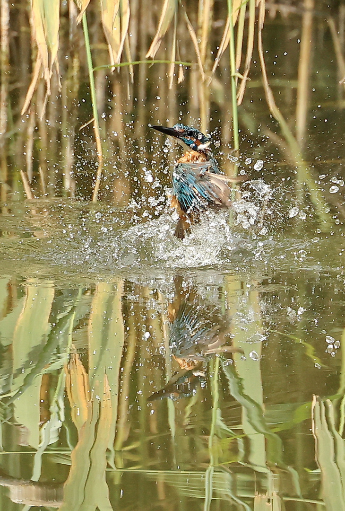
Question: For my depth test, please say which of the reed stem at x=94, y=109 and the spot at x=16, y=167 is the farther object.
Options: the spot at x=16, y=167 | the reed stem at x=94, y=109
Answer: the spot at x=16, y=167

Question: How far is the broken reed leaf at x=143, y=62 from the reed stem at x=94, y=109?
Options: 2.7 inches | 8.7 inches | 4.9 inches | 1.5 inches
Answer: 2.7 inches

Question: From the camera's point of view, which is nearer: the spot at x=23, y=49 or the broken reed leaf at x=143, y=62?
Options: the broken reed leaf at x=143, y=62 | the spot at x=23, y=49
Answer: the broken reed leaf at x=143, y=62

Question: From where this photo was taken, how far away is the spot at x=211, y=400?
Options: 24.8 inches | 37.6 inches
Answer: 24.8 inches

Question: What's the camera-distance offset of the kingfisher at x=195, y=178 beyond the spot at x=178, y=386?
Options: 11.1 inches | 22.9 inches | 5.4 inches
Answer: 11.1 inches

